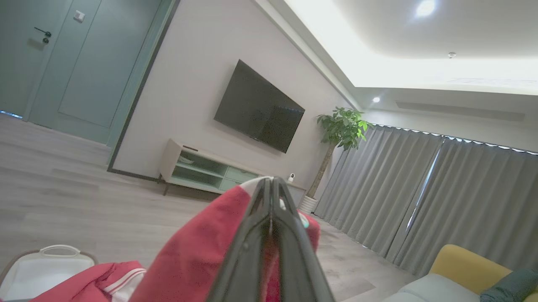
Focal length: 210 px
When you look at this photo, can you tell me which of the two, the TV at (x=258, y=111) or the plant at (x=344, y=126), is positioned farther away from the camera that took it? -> The plant.
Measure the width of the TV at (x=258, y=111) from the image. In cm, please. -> 71 cm.
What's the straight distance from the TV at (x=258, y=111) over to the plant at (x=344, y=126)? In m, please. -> 1.47 m.
